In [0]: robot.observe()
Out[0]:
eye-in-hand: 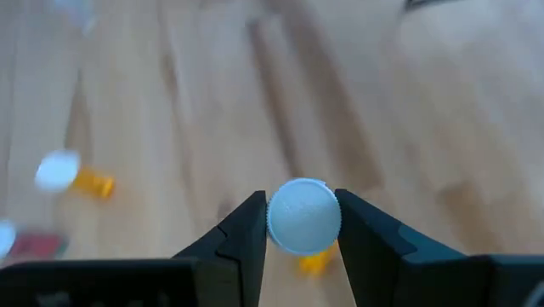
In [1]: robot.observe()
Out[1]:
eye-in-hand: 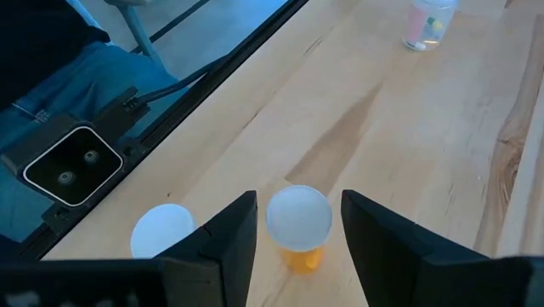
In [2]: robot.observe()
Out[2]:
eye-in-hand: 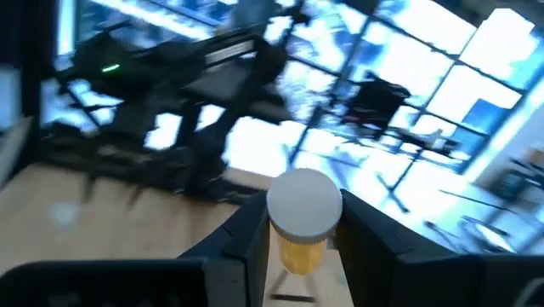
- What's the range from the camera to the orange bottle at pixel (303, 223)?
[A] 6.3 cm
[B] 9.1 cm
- [B] 9.1 cm
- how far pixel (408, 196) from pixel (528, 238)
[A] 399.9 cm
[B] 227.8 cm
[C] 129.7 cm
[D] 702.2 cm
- [C] 129.7 cm
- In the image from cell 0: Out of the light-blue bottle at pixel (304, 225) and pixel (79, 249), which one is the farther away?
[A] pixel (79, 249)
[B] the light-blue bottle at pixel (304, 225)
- [A] pixel (79, 249)
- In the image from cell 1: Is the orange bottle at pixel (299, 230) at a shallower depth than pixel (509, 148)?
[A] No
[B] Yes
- [B] Yes
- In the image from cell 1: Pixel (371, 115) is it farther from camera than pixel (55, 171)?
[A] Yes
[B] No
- [A] Yes
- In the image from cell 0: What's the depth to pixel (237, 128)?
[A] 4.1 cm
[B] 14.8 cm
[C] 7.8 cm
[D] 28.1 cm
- [D] 28.1 cm
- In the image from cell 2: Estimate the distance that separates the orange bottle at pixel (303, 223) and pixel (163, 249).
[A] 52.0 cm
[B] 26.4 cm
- [A] 52.0 cm
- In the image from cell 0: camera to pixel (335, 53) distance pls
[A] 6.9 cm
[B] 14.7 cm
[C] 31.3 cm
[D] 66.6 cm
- [C] 31.3 cm
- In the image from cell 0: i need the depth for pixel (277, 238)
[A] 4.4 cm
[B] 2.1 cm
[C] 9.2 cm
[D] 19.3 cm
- [C] 9.2 cm
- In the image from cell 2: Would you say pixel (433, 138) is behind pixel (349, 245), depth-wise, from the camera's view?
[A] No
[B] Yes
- [B] Yes
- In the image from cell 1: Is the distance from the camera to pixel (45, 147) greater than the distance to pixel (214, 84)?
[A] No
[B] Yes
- [A] No
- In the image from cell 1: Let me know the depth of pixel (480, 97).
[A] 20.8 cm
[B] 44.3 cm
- [A] 20.8 cm
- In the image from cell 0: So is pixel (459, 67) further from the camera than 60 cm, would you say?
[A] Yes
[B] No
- [B] No
